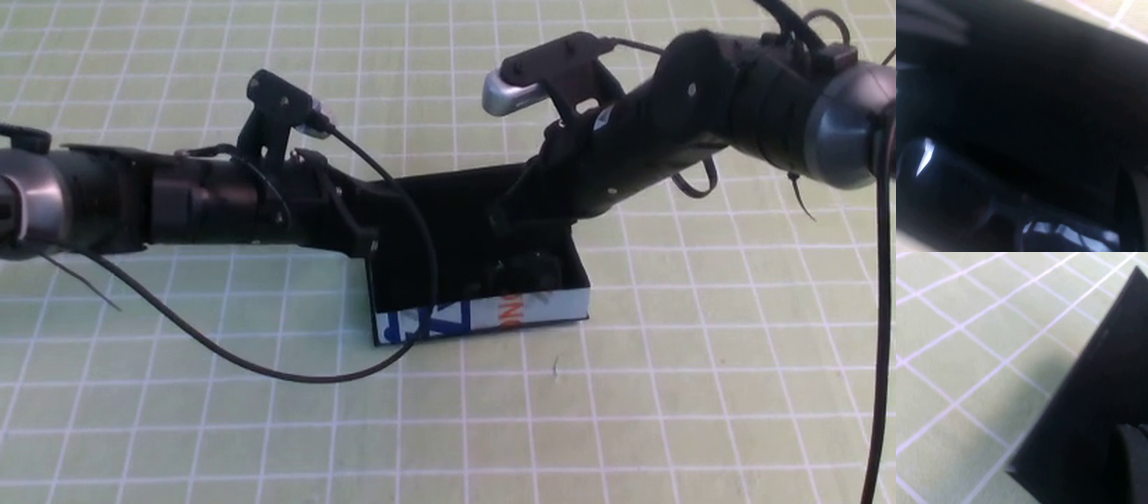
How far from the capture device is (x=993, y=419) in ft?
0.571

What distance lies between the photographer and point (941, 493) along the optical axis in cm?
14.2

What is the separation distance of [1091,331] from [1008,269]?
0.088 meters

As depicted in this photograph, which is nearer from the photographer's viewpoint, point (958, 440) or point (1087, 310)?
point (958, 440)

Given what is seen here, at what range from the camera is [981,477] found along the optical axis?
0.151 meters

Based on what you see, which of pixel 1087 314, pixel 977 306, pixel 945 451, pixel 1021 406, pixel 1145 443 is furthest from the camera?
pixel 1087 314

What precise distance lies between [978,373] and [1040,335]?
0.062 m

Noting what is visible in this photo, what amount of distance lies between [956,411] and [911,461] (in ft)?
0.115

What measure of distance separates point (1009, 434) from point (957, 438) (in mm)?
28

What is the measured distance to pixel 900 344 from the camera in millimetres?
188

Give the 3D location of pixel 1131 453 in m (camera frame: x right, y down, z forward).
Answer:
(0.032, 0.022, 0.094)

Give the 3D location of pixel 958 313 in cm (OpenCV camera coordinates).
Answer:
(-4.4, -4.5, 22.0)

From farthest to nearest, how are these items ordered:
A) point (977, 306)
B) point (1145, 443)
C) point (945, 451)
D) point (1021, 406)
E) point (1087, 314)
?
point (1087, 314) → point (977, 306) → point (1021, 406) → point (945, 451) → point (1145, 443)

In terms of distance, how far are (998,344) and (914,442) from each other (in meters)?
0.088

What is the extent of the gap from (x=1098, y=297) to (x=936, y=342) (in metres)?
0.156

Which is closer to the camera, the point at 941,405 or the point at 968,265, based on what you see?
the point at 941,405

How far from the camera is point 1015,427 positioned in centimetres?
17.5

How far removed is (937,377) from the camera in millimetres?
180

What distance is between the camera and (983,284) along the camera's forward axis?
24.8cm

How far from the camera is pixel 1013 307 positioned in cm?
24.1

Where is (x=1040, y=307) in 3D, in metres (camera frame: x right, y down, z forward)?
(0.014, -0.055, 0.251)

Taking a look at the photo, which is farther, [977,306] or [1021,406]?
[977,306]

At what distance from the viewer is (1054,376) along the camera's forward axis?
0.684 feet
